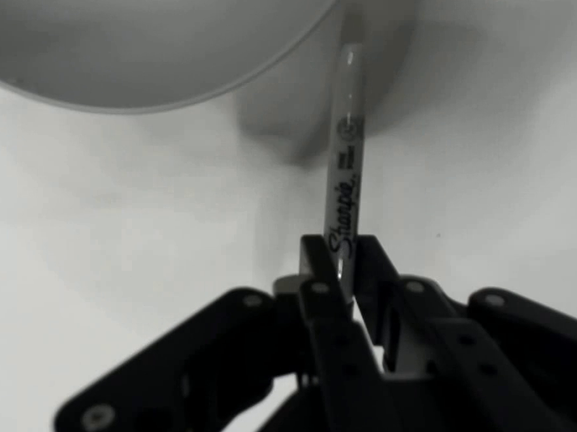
[request] how far is it the bowl near x=110, y=57 to the surface at x=161, y=44
[reply] 0.8 inches
[request] How far is the surface at x=378, y=264 located from the surface at x=466, y=81?
[reply] 4.4 inches
